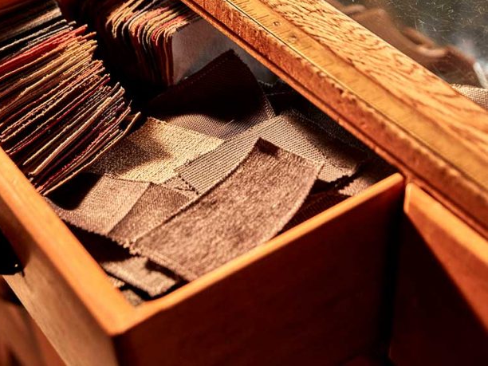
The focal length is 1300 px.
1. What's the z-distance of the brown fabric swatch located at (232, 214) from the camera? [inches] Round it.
44
